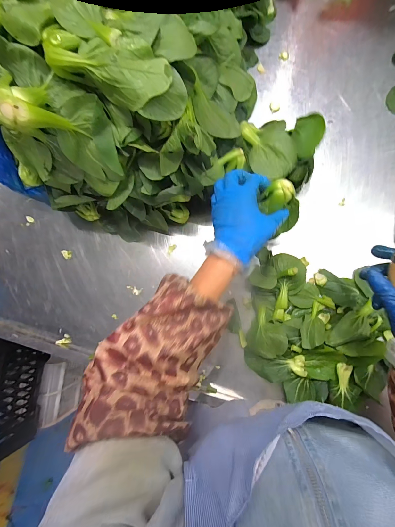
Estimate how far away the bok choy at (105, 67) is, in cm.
29.4
